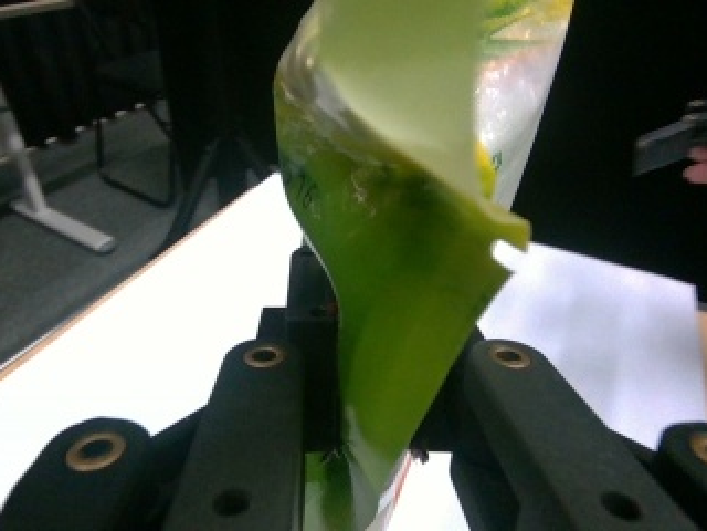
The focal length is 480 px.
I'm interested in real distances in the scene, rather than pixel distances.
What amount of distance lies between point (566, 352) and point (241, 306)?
11.61 inches

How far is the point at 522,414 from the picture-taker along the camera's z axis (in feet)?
0.21

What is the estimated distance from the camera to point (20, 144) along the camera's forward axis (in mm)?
1458

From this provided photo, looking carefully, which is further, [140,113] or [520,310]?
[140,113]

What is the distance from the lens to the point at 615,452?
59mm

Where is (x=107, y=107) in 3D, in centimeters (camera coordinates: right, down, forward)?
(-120.5, -77.4, 223.2)

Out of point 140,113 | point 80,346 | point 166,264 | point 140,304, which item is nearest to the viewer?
point 80,346

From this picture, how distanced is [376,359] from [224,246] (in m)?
0.47

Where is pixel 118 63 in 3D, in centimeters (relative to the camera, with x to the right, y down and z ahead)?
(-88.5, -76.2, 171.8)

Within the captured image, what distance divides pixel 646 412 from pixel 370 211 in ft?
1.34

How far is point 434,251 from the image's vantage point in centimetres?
6.7

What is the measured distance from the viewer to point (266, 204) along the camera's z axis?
1.976ft

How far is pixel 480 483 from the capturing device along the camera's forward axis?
72 mm

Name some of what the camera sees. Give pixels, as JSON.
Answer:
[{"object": "green film", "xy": [398, 299]}]

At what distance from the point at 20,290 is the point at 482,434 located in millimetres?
1627

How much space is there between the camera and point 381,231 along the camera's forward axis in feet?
0.24

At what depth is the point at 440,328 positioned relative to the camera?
0.07 meters

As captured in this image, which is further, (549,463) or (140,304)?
(140,304)
